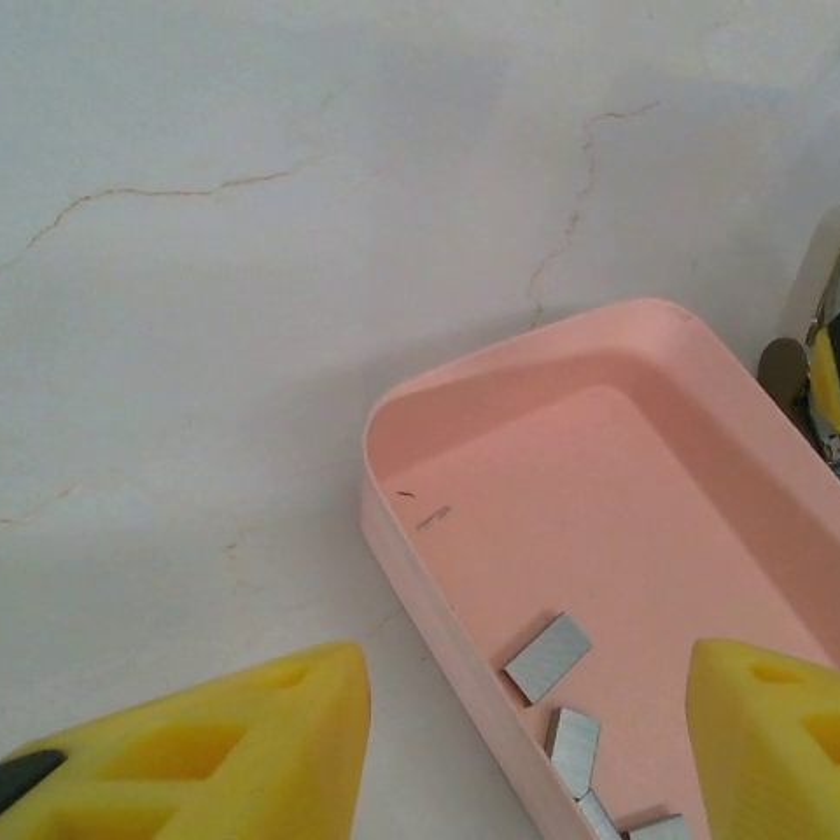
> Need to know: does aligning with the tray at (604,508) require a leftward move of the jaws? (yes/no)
no
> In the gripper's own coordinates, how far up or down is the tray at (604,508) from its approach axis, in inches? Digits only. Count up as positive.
-2.1
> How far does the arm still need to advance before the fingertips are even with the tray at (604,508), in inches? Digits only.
4.9
